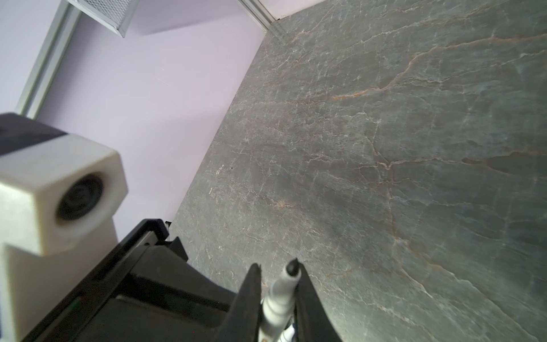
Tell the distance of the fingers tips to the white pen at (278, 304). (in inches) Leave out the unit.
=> 0.8
